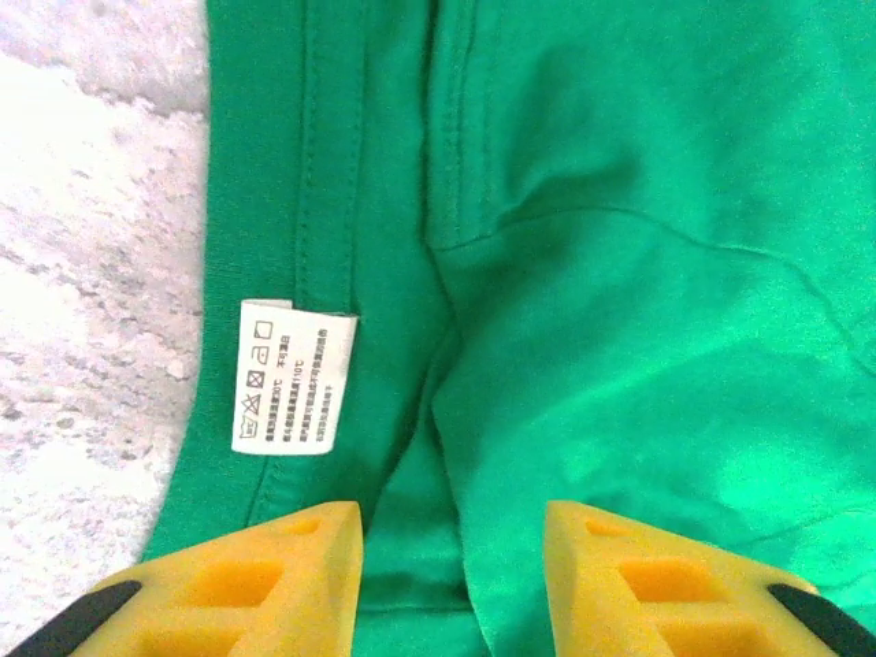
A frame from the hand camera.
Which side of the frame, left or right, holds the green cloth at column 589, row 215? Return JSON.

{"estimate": "right"}

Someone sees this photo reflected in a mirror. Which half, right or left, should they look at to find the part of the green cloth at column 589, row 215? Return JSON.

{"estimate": "left"}

